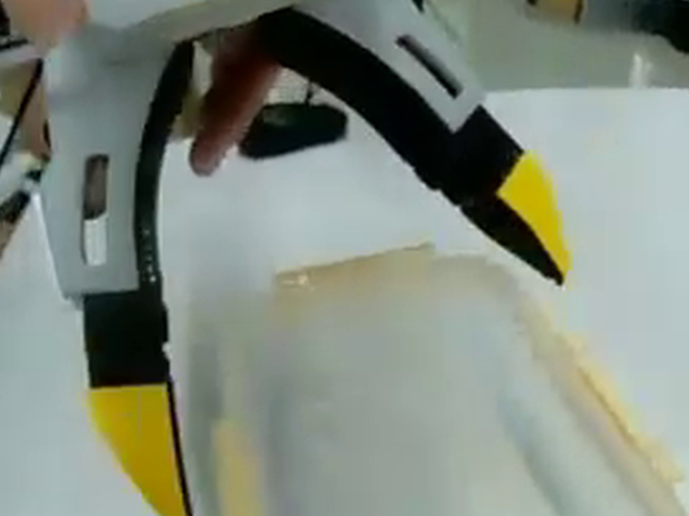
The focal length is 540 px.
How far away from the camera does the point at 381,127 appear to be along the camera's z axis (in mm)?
173

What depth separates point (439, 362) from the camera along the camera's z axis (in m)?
0.249

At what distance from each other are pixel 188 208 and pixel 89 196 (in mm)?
281

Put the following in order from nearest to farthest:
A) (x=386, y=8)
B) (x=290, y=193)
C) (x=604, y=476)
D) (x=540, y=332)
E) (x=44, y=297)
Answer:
(x=386, y=8)
(x=604, y=476)
(x=540, y=332)
(x=44, y=297)
(x=290, y=193)

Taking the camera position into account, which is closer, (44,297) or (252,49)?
(252,49)

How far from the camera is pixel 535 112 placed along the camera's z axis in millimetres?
504

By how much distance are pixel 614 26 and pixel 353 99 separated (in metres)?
4.601

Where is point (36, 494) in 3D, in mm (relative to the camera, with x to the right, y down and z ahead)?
(-154, 104, 207)

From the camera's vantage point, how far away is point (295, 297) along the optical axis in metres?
0.299

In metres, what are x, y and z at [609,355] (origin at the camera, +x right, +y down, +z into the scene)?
(0.130, 0.048, 0.238)

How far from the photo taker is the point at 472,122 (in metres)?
0.162

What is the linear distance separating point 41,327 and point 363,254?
0.214 m

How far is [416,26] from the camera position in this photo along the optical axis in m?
0.156

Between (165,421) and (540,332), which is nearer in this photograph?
(165,421)

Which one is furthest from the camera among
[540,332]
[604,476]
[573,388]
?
[540,332]

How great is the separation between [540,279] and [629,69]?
329.1cm

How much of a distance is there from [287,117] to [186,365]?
0.262m

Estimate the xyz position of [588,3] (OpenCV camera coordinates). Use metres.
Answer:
(1.852, -2.143, 3.692)

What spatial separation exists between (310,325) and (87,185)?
6.81 inches

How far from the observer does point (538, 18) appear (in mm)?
3879

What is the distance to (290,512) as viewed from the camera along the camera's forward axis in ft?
0.635

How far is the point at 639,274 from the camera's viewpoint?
0.285 metres

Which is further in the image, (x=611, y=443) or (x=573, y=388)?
(x=573, y=388)
